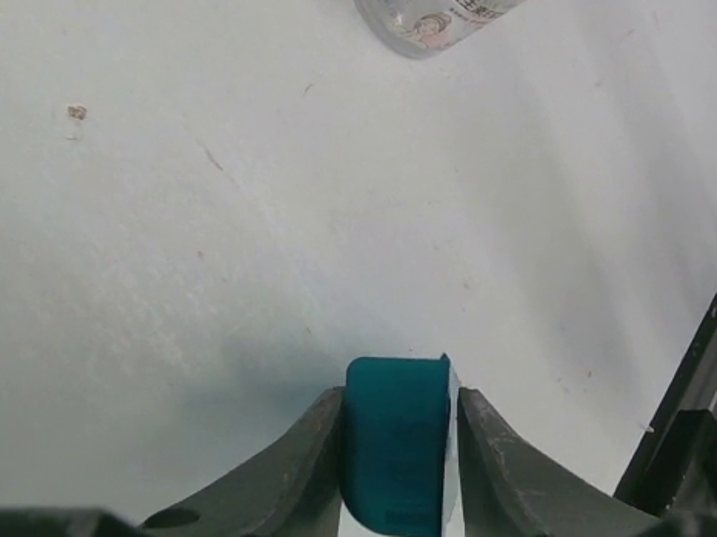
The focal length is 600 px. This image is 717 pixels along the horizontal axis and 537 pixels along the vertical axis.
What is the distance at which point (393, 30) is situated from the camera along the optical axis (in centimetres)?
22.5

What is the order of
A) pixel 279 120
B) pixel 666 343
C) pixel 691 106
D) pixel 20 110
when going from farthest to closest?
pixel 691 106
pixel 666 343
pixel 279 120
pixel 20 110

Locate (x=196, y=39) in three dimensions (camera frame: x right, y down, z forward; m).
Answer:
(-0.048, -0.068, 0.187)

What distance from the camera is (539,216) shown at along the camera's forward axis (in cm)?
27.5

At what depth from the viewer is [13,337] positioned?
145mm

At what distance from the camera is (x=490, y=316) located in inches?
9.62

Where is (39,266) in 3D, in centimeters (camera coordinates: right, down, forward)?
(-7.7, 0.0, 15.1)

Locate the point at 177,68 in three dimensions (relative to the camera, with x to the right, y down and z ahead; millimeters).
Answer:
(-52, -57, 182)

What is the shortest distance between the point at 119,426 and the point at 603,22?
32.8 cm

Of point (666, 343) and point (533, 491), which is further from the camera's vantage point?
point (666, 343)

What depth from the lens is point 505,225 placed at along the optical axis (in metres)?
0.259

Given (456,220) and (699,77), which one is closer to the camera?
(456,220)

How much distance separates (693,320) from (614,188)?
0.356 feet

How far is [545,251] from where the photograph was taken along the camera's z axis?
0.274 metres

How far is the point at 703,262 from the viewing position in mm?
377

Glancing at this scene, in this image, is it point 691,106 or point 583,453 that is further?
point 691,106

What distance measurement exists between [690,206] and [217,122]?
31.8 centimetres

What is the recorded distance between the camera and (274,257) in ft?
0.623

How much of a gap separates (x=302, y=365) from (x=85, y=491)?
6.8 cm

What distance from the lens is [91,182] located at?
16.2 centimetres

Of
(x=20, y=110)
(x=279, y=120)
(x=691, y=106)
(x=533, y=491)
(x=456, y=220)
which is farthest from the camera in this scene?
(x=691, y=106)

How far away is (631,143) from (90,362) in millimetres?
308
